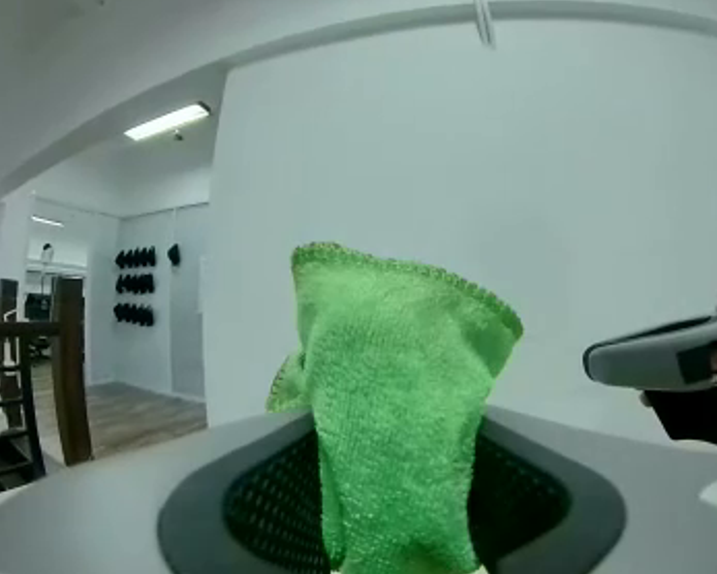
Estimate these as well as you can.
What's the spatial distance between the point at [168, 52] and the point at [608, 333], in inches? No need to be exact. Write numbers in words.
Eighty-one inches
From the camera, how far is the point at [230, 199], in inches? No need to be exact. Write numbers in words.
Forty-one inches
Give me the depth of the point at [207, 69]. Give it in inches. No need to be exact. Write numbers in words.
Forty-three inches
